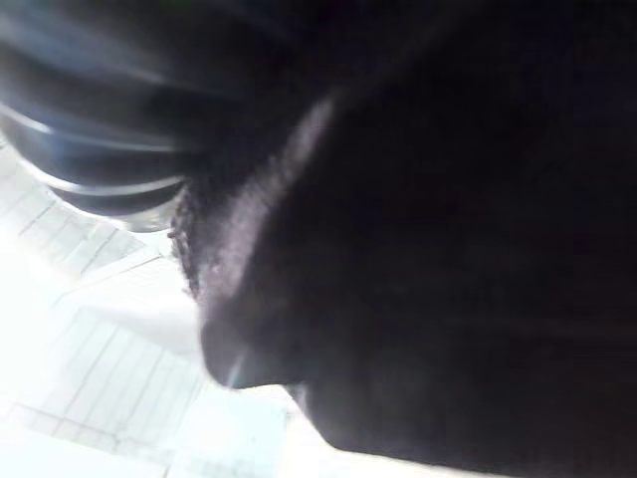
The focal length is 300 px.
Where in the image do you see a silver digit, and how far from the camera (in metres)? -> I'd need a view that shows the silver digit, and this one doesn't.
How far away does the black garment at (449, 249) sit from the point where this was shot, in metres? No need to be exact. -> 0.05 m
